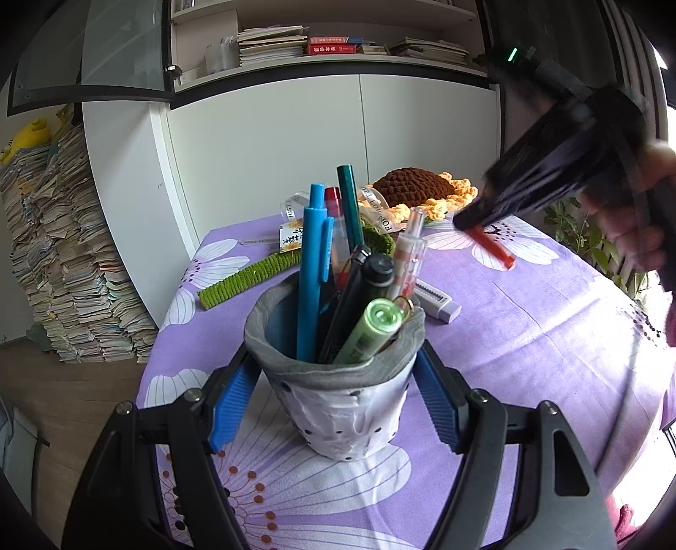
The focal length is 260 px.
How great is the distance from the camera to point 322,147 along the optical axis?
0.628 m

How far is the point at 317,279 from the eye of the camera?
0.101 m

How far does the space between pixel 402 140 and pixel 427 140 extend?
88mm

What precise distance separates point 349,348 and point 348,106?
0.690 metres

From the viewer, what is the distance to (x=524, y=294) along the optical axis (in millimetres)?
231

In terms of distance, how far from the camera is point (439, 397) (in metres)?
0.080

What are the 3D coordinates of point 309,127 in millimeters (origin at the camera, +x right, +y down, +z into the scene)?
(-78, -384, 591)

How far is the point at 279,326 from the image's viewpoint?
0.113 meters

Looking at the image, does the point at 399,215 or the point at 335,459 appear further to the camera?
the point at 399,215

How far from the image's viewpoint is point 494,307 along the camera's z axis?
0.223m

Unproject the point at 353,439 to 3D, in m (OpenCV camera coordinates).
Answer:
(0.007, 0.074, 0.101)

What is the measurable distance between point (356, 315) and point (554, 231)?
2.150 feet

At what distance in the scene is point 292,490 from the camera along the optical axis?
0.112 meters

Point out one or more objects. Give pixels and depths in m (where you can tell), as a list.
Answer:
- green stem (249, 275): 0.284 m
- teal pencil (349, 203): 0.108 m
- green highlighter (372, 330): 0.065 m
- potted plant (583, 237)
- white correction-tape case (437, 303): 0.220 m
- grey-and-white fabric pen holder (338, 406): 0.081 m

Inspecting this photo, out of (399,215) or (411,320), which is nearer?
(411,320)

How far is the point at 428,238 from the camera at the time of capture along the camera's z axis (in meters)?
0.354

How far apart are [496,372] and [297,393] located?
16.3cm

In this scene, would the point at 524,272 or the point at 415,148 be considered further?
the point at 415,148
